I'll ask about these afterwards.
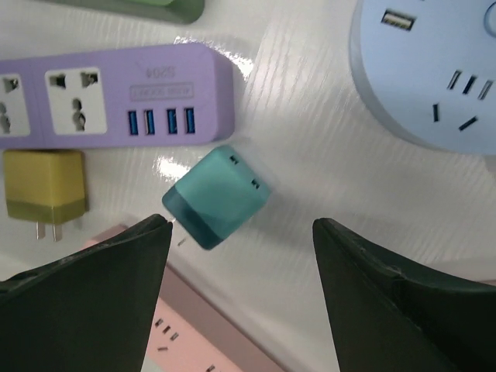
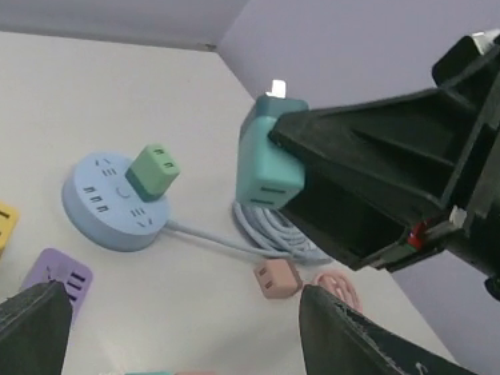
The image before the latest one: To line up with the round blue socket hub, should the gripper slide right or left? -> right
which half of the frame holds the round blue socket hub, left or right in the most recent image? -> left
